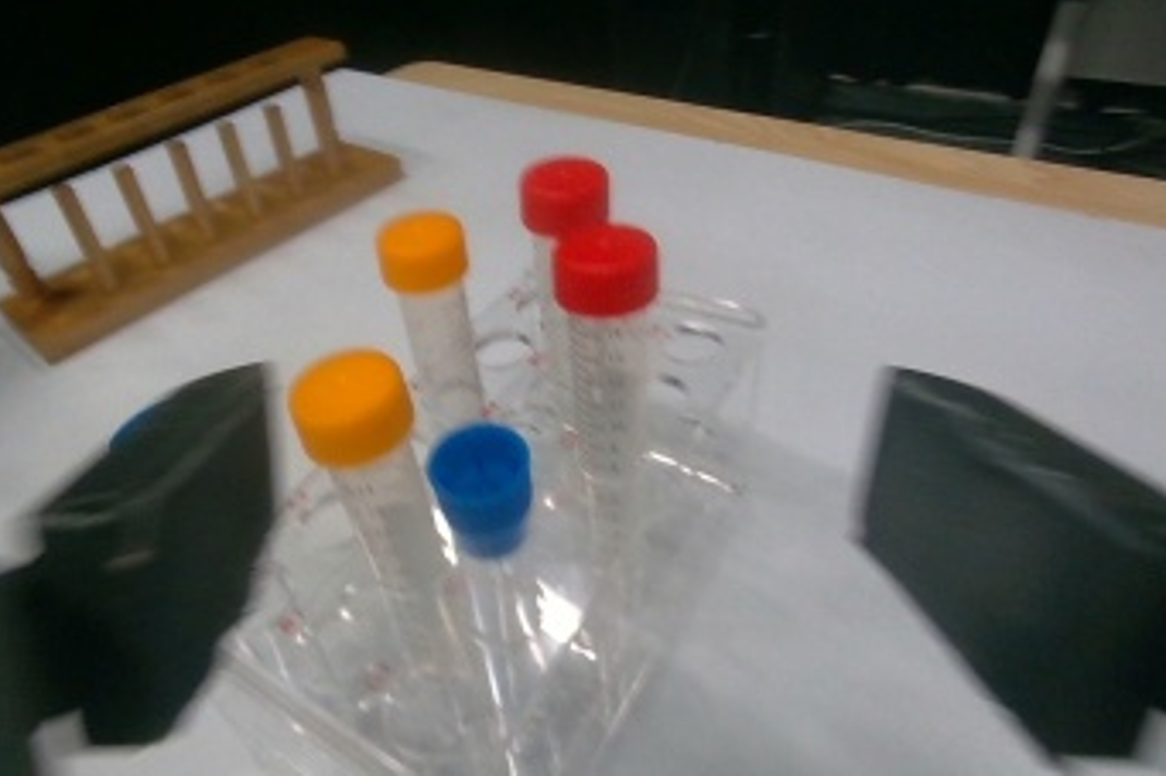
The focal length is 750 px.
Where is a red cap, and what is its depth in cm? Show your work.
Location: (603, 261)
Opposite edges: (555, 271), (658, 271)
Size in the image = 658 - 555 = 103 px
True size: about 1.9 cm
Distance from the camera = focal length * true size / size in the image = 750 * 1.9 / 103 = 13.8 cm
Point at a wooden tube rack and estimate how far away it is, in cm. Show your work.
Location: (66, 305)
Opposite edges: (123, 103), (208, 278)
Size in the image = sqrt((208 - 123)^2 + (278 - 103)^2) = 195 px
True size: about 10.4 cm
Distance from the camera = focal length * true size / size in the image = 750 * 10.4 / 195 = 40.0 cm
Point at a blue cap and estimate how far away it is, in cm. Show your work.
Location: (477, 466)
Opposite edges: (475, 426), (487, 555)
Size in the image = sqrt((487 - 475)^2 + (555 - 426)^2) = 130 px
True size: about 2.1 cm
Distance from the camera = focal length * true size / size in the image = 750 * 2.1 / 130 = 12.1 cm
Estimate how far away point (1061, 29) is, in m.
1.351
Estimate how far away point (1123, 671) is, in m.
0.060
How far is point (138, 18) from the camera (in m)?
1.019
